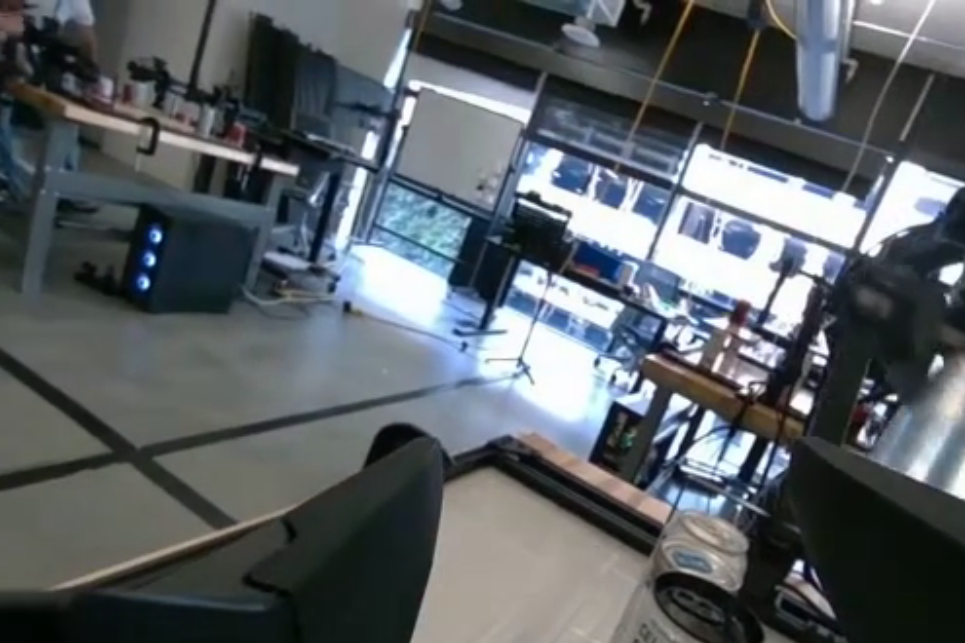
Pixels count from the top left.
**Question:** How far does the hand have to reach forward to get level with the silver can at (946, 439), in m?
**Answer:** 0.228 metres.

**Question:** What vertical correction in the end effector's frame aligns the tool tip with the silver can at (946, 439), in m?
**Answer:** Down: 0.113 metres.

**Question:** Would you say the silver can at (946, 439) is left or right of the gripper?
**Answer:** Right.

